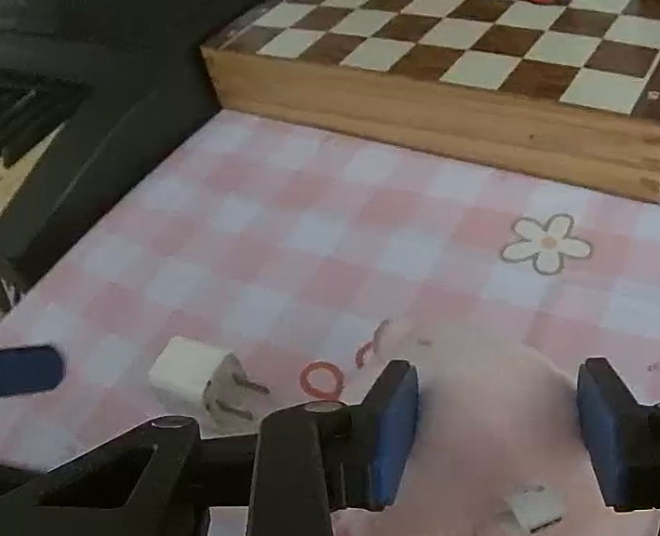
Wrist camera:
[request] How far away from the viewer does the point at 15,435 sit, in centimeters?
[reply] The camera is 29.8 cm from the point at 15,435.
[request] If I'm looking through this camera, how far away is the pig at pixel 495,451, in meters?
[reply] I'd estimate 0.109 m.
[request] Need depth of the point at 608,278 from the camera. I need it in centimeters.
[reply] It's about 27.2 cm away.
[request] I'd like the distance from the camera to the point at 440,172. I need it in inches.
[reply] About 13.6 in from the camera.
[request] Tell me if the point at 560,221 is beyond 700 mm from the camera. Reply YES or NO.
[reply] NO
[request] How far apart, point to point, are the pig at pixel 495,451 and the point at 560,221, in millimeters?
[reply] 213 mm
